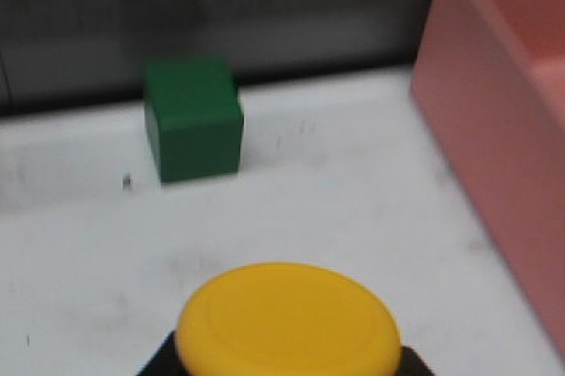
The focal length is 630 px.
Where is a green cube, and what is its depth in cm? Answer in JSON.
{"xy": [192, 105], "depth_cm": 35.3}
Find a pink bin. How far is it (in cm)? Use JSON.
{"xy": [559, 76], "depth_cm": 49.4}
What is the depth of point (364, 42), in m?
0.438
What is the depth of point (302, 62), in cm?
43.6
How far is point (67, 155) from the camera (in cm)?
38.3
